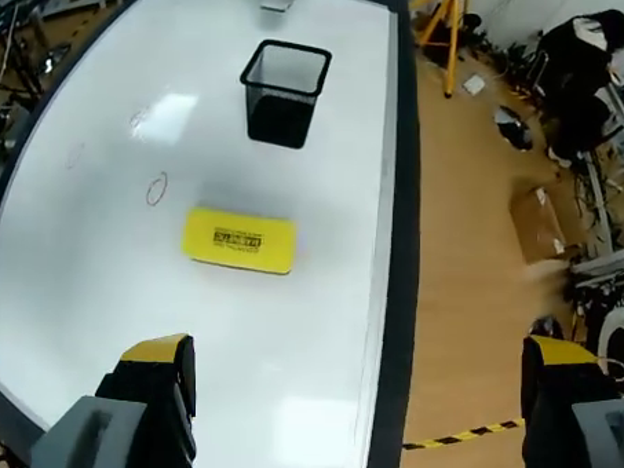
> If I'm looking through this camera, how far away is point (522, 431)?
0.942 meters
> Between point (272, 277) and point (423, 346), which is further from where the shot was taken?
point (423, 346)
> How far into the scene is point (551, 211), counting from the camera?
1.048 meters
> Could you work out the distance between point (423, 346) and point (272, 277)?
0.985 meters
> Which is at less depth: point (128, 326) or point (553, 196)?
point (128, 326)
